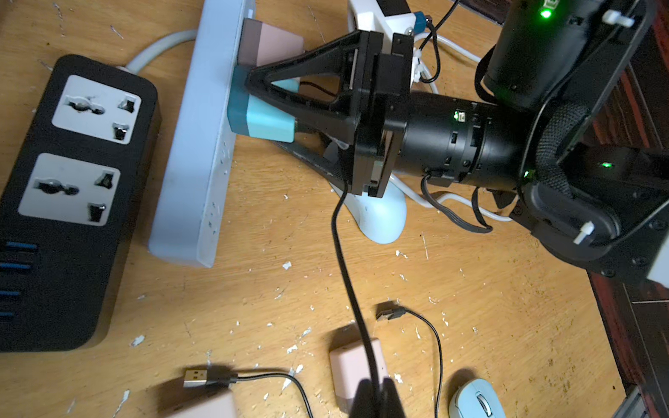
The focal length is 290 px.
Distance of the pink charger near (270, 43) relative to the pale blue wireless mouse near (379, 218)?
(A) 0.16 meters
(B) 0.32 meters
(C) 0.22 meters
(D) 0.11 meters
A
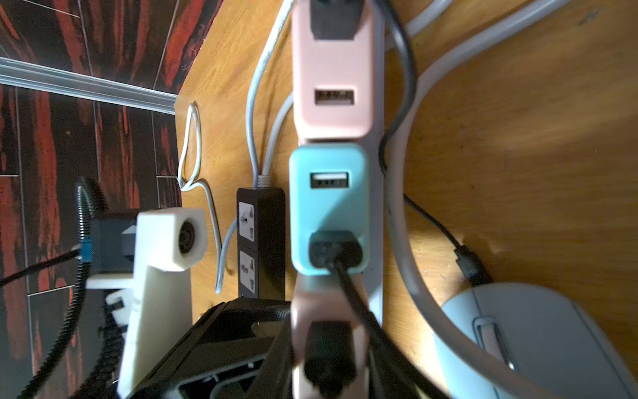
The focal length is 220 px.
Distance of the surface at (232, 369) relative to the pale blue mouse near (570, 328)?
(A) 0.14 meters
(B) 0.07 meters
A
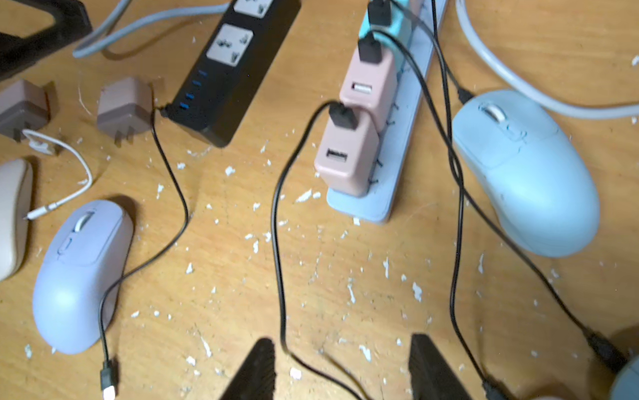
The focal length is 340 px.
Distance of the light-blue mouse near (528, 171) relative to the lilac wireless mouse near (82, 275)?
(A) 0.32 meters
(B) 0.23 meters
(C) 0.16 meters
A
